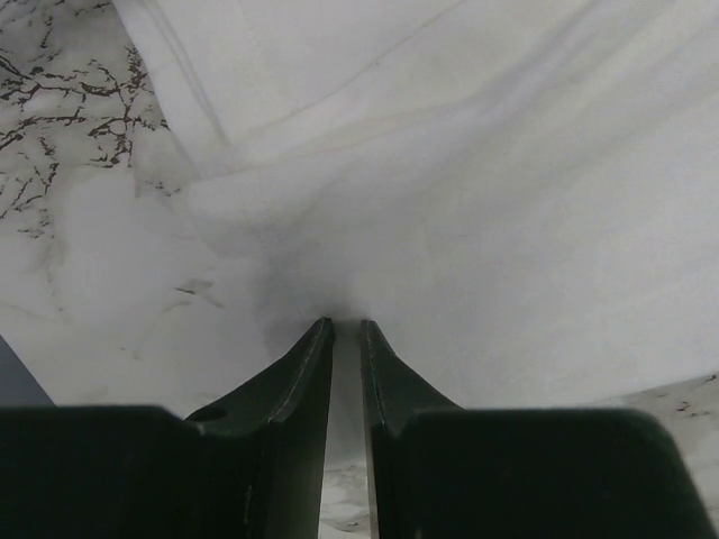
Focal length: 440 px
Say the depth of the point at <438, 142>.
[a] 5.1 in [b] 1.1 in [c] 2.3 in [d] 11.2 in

a

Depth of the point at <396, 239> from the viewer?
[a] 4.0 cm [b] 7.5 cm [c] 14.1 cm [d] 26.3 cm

c

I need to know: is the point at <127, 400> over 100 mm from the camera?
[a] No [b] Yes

b

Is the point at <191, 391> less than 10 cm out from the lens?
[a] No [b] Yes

a

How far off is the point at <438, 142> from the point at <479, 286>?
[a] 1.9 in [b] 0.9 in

a

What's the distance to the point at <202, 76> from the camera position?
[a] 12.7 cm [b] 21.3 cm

a

